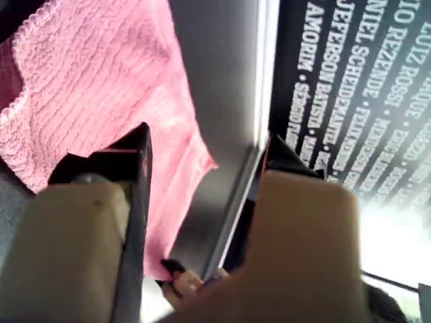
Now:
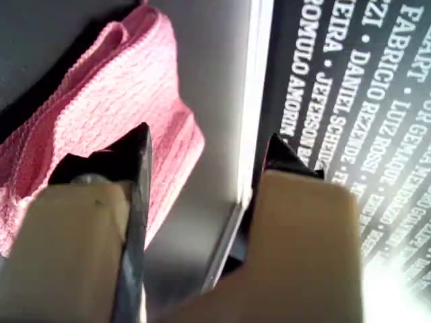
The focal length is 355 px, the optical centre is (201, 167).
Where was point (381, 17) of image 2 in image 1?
out of view
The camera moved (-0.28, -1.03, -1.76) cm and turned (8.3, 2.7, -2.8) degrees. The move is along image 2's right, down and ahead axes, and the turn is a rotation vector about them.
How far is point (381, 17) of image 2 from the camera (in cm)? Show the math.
Match in image 1: out of view, so can't triangulate
Estimated depth ≈ 50.1 cm
